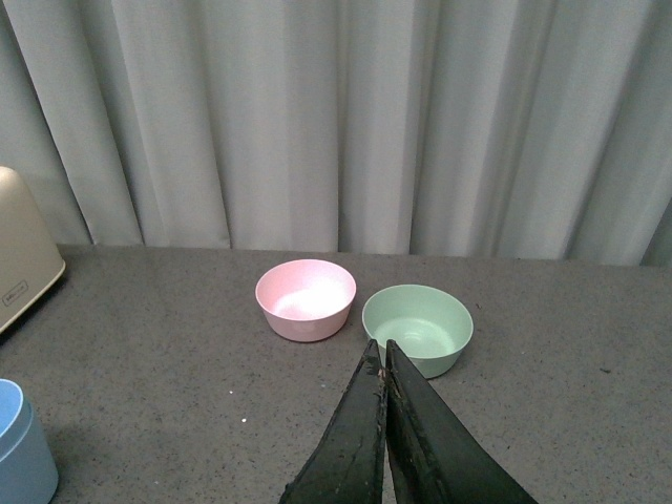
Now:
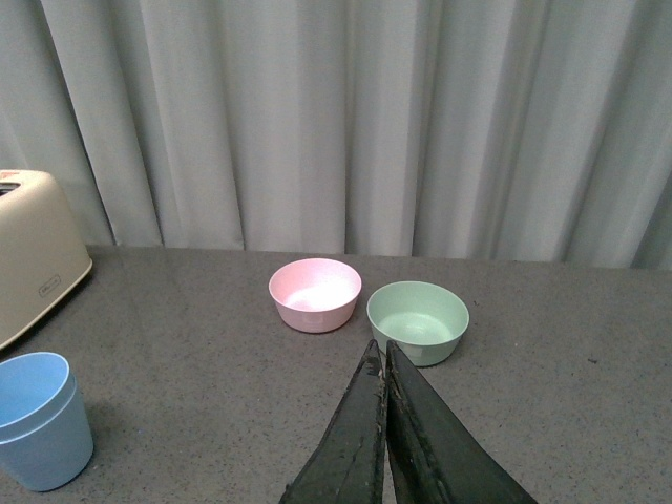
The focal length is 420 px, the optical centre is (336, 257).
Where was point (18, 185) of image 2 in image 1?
out of view
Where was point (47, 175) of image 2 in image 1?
[9, 171]
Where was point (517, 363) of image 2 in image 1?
[524, 374]
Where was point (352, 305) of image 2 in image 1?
[346, 311]
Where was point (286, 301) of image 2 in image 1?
[273, 308]
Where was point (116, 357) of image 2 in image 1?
[88, 372]
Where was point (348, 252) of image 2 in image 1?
[341, 250]
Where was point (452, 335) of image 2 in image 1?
[454, 344]
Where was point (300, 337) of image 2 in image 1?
[290, 347]
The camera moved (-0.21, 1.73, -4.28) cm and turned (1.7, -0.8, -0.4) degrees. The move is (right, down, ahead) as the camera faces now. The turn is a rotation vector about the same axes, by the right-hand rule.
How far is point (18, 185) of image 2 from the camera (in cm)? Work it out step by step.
Match in image 1: out of view, so can't triangulate
Depth ≈ 53.8 cm
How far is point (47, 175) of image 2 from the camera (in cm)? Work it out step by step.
Match in image 1: (9, 171)
Lens distortion: small
Without the rotation = (9, 171) rotated by (-1.7, 0.8, 0.4) degrees = (21, 183)
Disparity in x = 21 - 47 = -26 px
Pixels from centre = 21 - 336 = -315 px
Depth = (focal length · move right - pixels from centre · move ahead) / disparity = (420 · (-0.21) - (-315) · (-4.28)) / (-26) = (-88.2 - 1348.2) / (-26) = -1436.4 / (-26) = 55.2 cm
